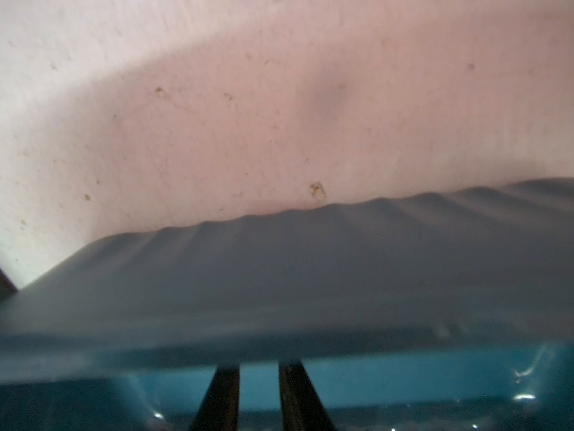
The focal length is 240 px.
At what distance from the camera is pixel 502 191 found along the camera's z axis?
3.75 inches

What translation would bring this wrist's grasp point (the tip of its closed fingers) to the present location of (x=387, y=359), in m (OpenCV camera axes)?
(0.064, 0.019, 0.038)

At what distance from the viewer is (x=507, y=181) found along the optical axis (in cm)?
9.8

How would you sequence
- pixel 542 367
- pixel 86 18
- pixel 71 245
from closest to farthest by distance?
pixel 86 18 < pixel 71 245 < pixel 542 367

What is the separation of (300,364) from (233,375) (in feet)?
0.07

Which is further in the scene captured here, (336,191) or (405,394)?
(405,394)

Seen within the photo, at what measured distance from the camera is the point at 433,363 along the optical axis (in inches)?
5.26

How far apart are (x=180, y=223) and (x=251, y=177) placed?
0.113 feet

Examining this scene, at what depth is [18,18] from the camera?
0.06m

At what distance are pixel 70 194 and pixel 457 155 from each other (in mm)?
146

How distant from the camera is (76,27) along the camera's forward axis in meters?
0.07

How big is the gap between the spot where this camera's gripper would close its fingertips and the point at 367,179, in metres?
0.08

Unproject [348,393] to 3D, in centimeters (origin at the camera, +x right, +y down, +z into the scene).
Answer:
(3.4, 9.4, 14.2)

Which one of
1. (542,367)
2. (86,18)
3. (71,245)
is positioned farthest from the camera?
(542,367)

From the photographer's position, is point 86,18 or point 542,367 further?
point 542,367

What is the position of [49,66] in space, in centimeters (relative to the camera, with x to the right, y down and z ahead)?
(-7.7, -4.5, 6.9)

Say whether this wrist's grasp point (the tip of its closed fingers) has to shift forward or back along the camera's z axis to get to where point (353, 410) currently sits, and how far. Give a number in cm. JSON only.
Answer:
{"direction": "forward", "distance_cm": 5.4}

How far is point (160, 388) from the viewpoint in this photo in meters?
0.13

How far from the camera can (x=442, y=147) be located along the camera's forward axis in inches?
3.59

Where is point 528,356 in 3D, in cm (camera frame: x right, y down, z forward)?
(11.5, 6.3, 13.3)

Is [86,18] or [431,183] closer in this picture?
[86,18]

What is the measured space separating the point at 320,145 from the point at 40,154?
0.340 feet

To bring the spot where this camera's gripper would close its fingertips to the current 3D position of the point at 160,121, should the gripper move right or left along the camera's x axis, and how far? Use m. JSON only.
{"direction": "left", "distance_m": 0.031}

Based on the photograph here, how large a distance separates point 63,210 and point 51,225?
0.01 m

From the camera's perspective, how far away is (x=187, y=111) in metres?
0.08

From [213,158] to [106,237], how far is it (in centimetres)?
5.8

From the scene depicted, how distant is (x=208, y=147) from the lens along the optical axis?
0.275ft
